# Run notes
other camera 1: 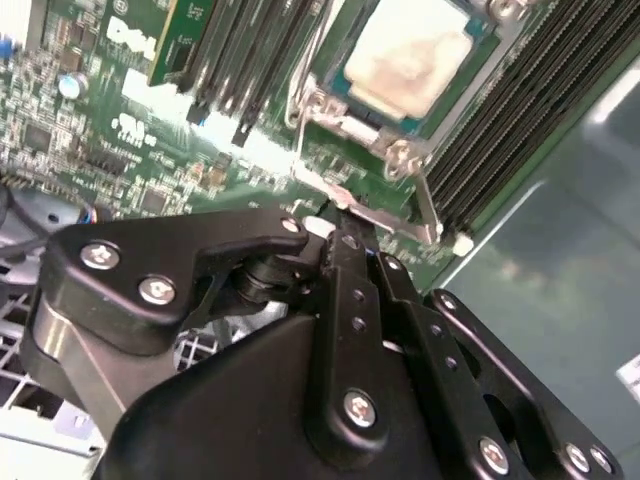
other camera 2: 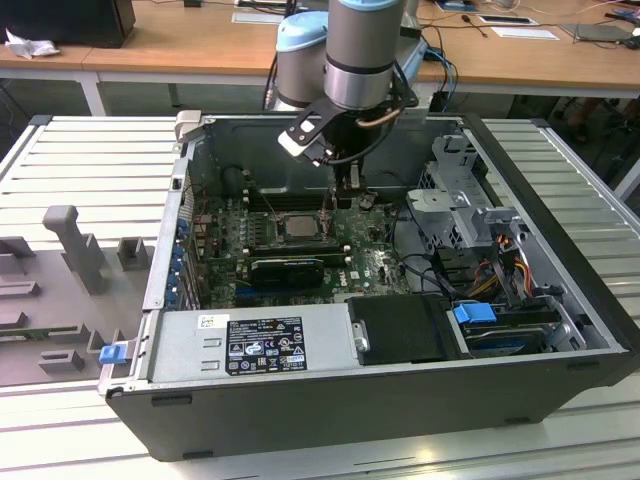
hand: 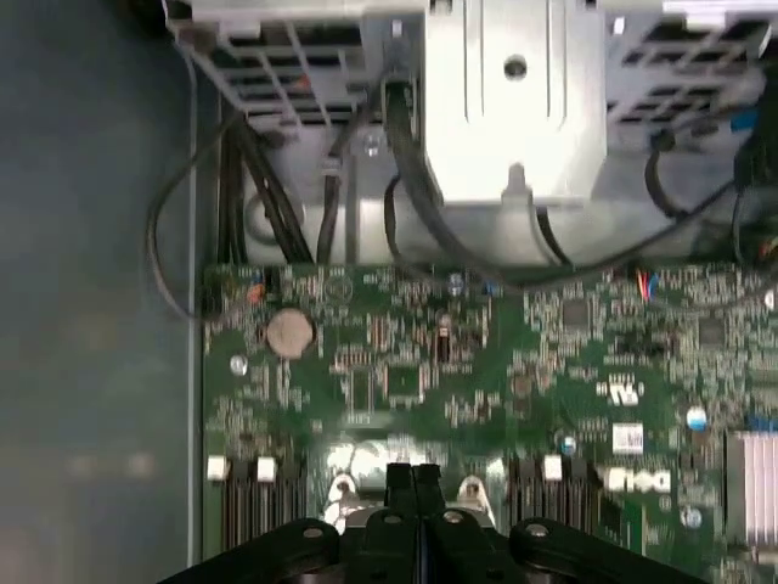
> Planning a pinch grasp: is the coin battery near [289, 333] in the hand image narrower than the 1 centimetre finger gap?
No
